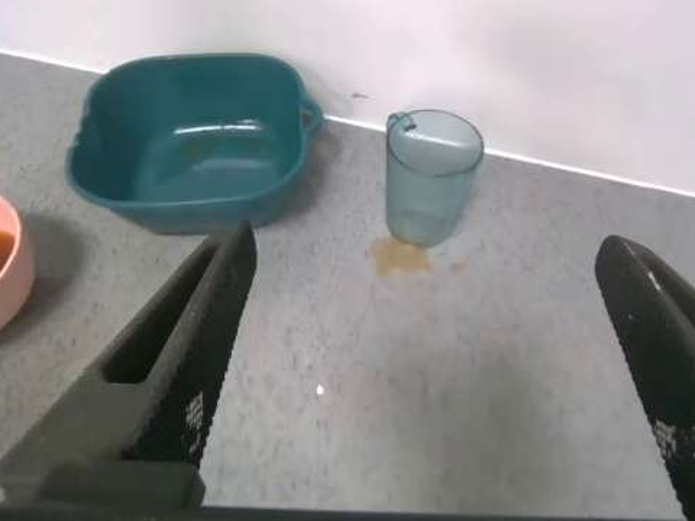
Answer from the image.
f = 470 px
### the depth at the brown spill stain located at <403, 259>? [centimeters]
46.3 cm

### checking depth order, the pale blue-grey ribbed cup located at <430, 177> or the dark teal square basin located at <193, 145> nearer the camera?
The pale blue-grey ribbed cup

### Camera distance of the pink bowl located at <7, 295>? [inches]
14.1 in

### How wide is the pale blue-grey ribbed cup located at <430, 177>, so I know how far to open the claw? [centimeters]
7.7 cm

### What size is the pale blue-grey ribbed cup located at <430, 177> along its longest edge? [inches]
5.0 in

